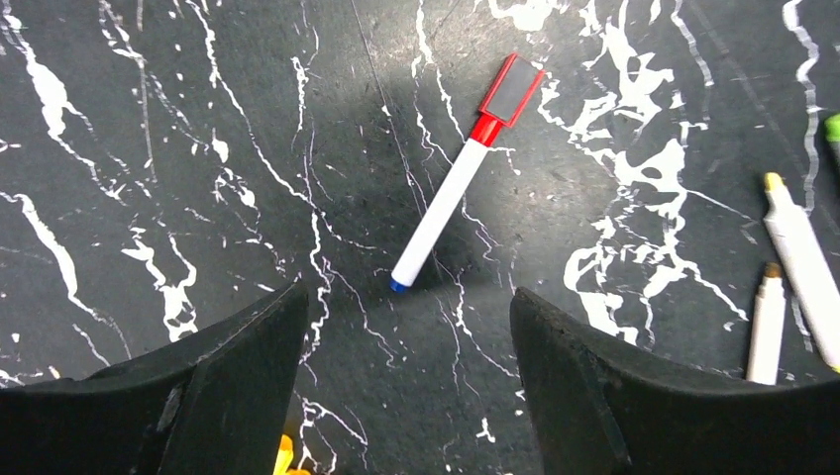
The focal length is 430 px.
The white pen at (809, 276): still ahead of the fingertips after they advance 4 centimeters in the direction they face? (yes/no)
No
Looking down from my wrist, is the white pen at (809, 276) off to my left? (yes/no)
No
